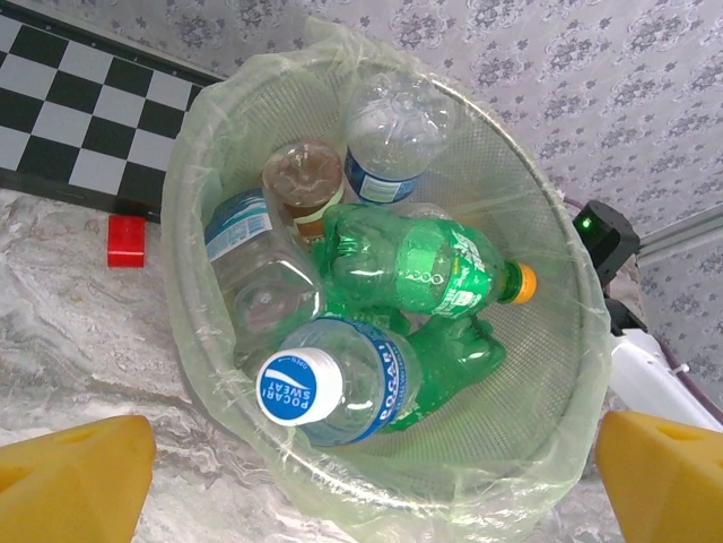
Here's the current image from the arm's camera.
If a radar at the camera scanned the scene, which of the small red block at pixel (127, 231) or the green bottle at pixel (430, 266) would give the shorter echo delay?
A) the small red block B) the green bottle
B

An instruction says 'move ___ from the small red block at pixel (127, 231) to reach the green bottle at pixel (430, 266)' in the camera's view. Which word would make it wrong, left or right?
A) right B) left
B

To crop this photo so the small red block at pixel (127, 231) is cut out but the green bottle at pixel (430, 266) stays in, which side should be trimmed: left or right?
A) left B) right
A

